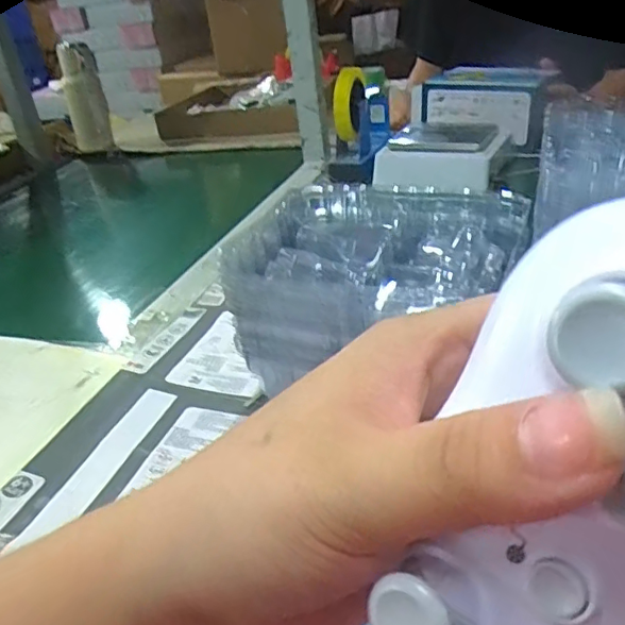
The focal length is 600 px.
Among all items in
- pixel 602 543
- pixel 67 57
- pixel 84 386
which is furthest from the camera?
pixel 67 57

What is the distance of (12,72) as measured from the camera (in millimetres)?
1281

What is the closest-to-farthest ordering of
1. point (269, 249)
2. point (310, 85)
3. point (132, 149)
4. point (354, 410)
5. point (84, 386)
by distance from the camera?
point (354, 410) < point (269, 249) < point (84, 386) < point (310, 85) < point (132, 149)

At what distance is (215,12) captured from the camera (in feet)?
8.631

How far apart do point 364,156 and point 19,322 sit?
63.1cm

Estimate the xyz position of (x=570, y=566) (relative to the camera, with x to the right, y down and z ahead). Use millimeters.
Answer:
(41, 41, 97)

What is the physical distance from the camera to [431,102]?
1074 mm

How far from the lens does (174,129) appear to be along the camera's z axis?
4.559 ft

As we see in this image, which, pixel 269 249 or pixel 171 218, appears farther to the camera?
pixel 171 218

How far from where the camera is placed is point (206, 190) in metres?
1.609

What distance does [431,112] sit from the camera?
1078mm

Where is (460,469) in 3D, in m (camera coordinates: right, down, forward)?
(0.023, 0.024, 0.093)

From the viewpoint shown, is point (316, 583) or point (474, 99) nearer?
point (316, 583)

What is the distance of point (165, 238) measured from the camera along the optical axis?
1.514m

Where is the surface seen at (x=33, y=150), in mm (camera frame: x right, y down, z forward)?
(-604, -351, 1306)

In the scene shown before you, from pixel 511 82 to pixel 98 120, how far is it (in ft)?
2.865

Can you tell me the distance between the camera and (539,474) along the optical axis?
85mm

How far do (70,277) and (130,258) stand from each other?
0.304 m

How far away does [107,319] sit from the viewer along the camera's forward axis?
135.9 cm

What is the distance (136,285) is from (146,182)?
0.248 metres

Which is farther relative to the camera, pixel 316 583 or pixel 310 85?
pixel 310 85

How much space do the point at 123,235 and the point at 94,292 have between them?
199mm

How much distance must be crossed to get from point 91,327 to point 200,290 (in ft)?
2.170
